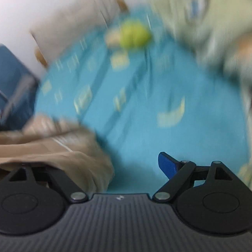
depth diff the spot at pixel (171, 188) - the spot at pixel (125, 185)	-144 mm.
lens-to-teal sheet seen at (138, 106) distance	287 mm.
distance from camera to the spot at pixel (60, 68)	683 mm.
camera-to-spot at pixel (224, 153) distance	172 mm.
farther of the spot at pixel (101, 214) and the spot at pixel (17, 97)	The spot at pixel (17, 97).
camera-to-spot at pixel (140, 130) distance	252 mm.
